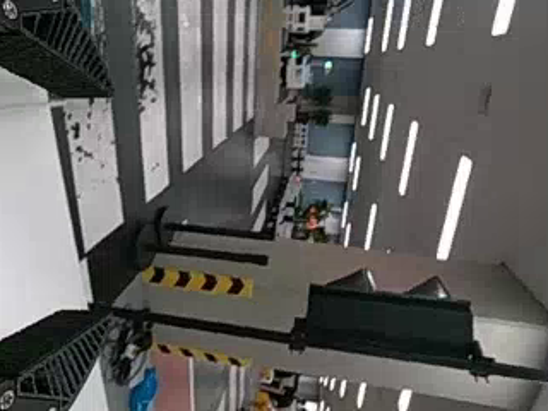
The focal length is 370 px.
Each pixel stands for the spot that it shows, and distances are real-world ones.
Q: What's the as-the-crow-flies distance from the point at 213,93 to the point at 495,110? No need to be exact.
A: 268 cm
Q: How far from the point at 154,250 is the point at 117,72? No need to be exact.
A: 117 cm
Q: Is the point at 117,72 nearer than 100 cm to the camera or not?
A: no
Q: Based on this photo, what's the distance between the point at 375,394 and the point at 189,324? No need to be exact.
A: 667 cm
